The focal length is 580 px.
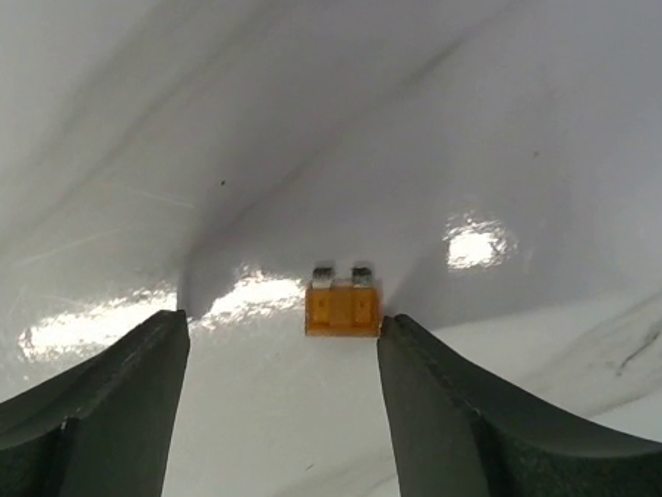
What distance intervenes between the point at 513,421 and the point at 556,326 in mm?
80

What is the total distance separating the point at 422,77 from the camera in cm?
12.5

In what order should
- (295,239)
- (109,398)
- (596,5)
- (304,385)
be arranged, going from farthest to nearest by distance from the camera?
(304,385) > (295,239) > (596,5) > (109,398)

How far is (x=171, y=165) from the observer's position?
13.5cm

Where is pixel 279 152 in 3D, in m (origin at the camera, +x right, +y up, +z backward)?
(-0.012, 0.022, -0.133)

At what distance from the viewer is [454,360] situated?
0.109m

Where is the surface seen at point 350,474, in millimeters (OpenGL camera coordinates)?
(6, -70, -179)

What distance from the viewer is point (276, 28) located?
0.398 ft

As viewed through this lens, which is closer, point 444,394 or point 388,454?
point 444,394

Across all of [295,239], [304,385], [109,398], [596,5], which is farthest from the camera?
[304,385]

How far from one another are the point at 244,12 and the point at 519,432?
0.095 meters

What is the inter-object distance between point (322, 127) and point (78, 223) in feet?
0.216

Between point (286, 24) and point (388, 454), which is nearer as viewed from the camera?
point (286, 24)

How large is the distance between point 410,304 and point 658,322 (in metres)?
0.063

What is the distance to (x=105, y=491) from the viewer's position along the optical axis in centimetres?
8.4

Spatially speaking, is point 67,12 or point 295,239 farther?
point 295,239

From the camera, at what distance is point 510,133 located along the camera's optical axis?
131 mm

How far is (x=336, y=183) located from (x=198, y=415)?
83mm

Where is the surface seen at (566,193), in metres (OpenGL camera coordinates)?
(0.054, 0.013, -0.137)

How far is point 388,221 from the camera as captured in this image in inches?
5.53

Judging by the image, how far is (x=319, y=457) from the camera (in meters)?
0.176

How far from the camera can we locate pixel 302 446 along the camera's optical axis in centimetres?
17.4

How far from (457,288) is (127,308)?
87 mm
